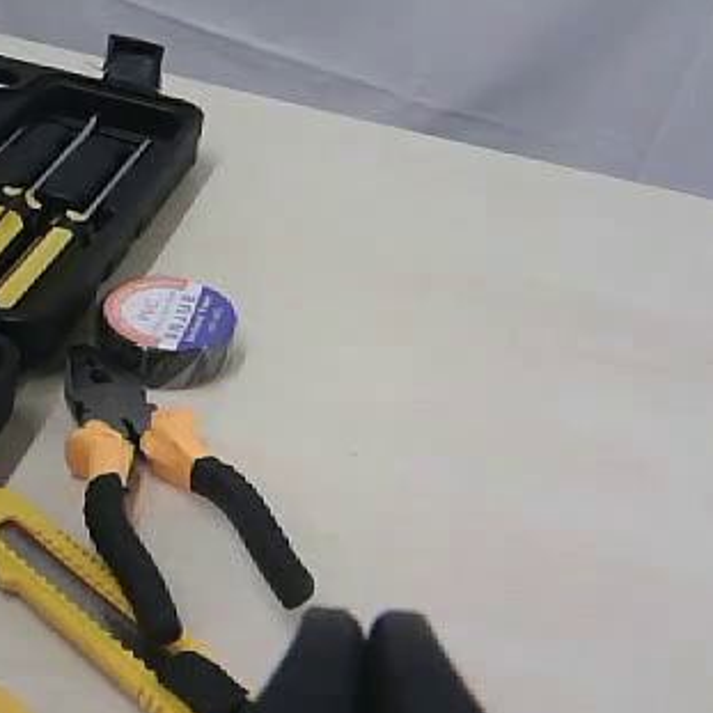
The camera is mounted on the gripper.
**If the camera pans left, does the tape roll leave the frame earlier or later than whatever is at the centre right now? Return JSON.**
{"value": "later"}

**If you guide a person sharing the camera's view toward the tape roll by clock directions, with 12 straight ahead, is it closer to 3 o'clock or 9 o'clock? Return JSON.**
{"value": "9 o'clock"}

